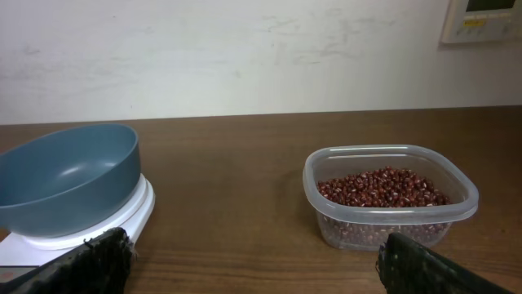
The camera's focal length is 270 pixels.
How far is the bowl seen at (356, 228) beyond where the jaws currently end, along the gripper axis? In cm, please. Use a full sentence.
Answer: The bowl seen at (356, 228) lies ahead of the gripper tips, along the gripper axis, by 12.5cm.
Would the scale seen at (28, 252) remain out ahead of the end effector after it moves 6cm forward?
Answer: yes
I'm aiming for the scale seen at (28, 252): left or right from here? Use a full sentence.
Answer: Measured against the claw, the scale seen at (28, 252) lies left.
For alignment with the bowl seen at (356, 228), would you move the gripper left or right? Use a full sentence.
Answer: Relative to the gripper, the bowl seen at (356, 228) is on the right.
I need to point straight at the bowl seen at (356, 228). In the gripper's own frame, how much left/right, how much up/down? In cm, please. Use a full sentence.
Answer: To line the gripper up with the bowl seen at (356, 228) in its own frame, it should move 9.2cm right and 10.4cm down.
